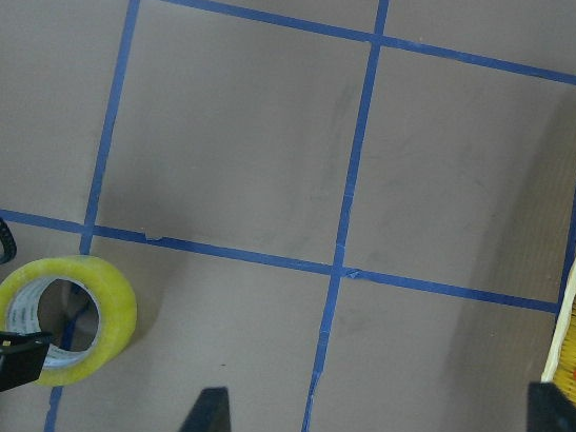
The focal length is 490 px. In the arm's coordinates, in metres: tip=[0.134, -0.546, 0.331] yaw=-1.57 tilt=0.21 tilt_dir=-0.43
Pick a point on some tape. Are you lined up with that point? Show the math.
Tape: pixel (66, 367)
Where the gripper would land: (326, 306)
Error right in the image ≈ -0.231 m
Error up in the image ≈ -0.042 m
Image right, in the arm's axes = (cos(yaw), sin(yaw)) = (cos(-1.57), sin(-1.57)) = (0.001, -1.000)
Image up, in the arm's axes = (-sin(yaw), cos(yaw)) = (1.000, 0.001)
Move = error right × image right + error up × image up = -0.231 × (0.001, -1.000) + (-0.042) × (1.000, 0.001) = (-0.042, 0.231) m
Target = tip + move = (0.134, -0.546) + (-0.042, 0.231) = (0.092, -0.315) m
Distance to move = √((-0.042)² + 0.231²) = 0.235 m
Lined up (within 0.02 m)? 0.235 ≥ 0.02, so no
